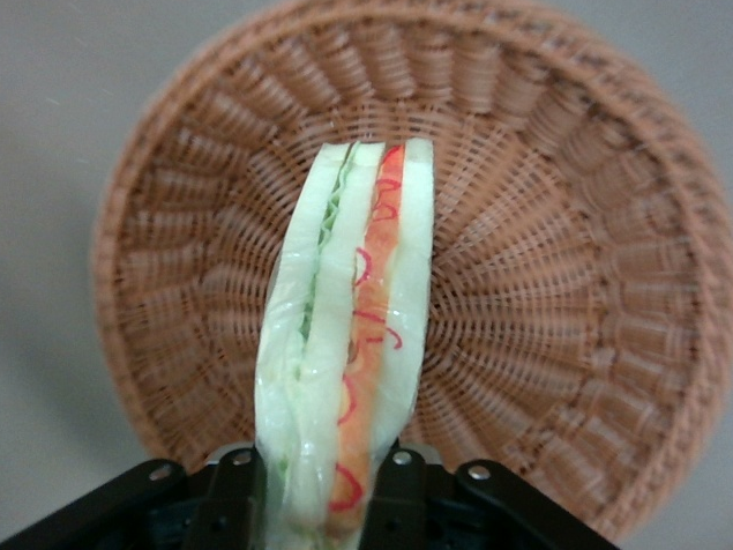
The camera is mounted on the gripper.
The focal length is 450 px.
- What's the distance from my viewpoint to point (13, 255), in metres? Just the number.
= 0.290
- does the camera sit more than 0.056 m from point (206, 503)
(Y/N)
= Y
- How far from the camera would you say point (648, 377) is, in metres? Just the number.
= 0.203
- Any idea how far point (206, 503) is from point (288, 406), in metres? Just the number.
= 0.036
